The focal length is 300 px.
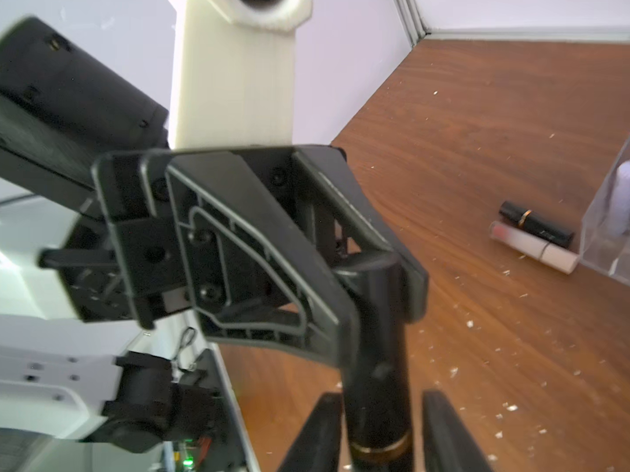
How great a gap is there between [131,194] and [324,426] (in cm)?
10.4

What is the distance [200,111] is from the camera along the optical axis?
124mm

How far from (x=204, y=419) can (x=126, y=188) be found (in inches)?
16.24

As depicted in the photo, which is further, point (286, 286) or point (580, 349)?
point (580, 349)

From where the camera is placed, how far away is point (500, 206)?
0.326 meters

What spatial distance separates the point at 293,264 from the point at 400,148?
1.617ft

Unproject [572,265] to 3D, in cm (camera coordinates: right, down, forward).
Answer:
(25.5, 2.7, 25.1)

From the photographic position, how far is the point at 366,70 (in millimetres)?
666

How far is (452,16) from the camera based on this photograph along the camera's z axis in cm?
55.5

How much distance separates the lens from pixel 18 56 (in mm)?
151

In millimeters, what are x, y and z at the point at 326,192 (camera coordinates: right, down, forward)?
(6, -16, 118)

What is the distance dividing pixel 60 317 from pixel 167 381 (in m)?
0.243

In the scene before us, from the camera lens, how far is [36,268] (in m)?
0.193

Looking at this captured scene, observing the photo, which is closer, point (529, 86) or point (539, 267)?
point (539, 267)

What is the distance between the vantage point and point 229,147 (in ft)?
0.432

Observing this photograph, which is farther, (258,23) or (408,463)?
(258,23)

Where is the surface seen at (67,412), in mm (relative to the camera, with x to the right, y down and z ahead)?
(-233, 159, 333)

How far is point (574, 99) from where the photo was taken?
0.358 m

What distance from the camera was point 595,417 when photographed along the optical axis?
20.2 centimetres

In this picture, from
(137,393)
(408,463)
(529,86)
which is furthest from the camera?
(529,86)

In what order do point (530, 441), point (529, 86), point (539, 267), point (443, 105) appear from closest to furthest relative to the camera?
point (530, 441) → point (539, 267) → point (529, 86) → point (443, 105)

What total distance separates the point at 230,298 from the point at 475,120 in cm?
48.3
